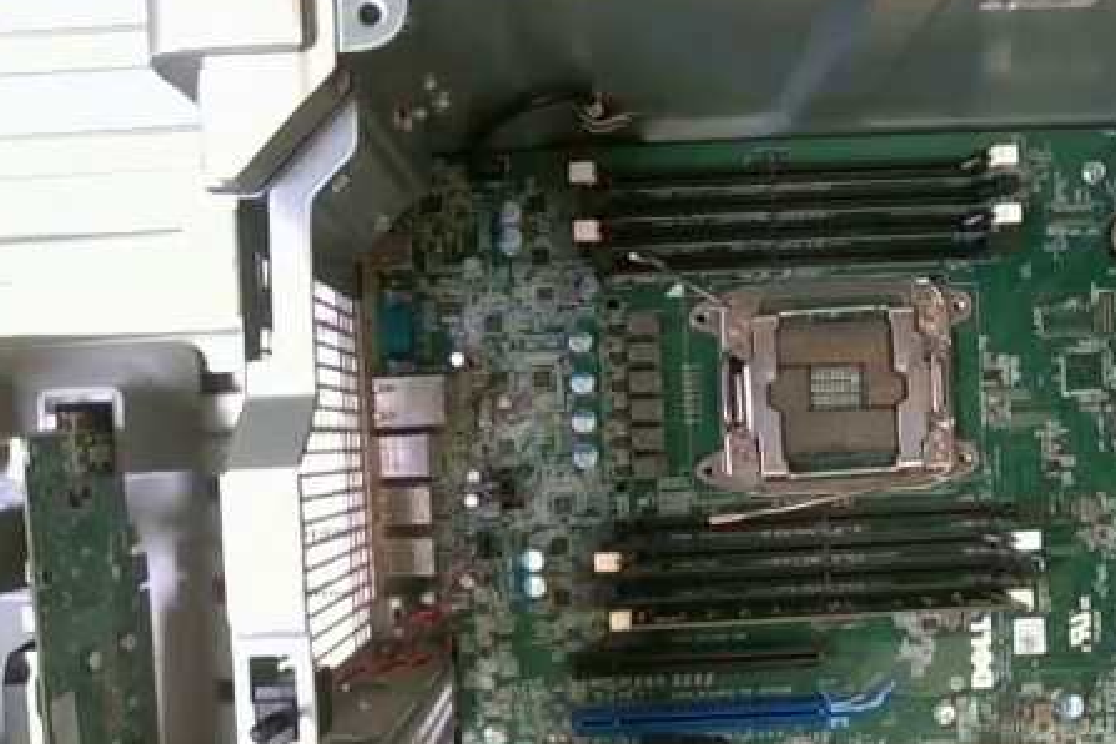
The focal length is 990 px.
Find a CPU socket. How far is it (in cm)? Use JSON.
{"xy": [837, 370], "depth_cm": 35.4}
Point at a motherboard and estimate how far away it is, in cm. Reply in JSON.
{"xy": [802, 450], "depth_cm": 35.3}
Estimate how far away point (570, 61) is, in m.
0.271
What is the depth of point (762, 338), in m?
0.350
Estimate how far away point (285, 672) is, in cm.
20.9
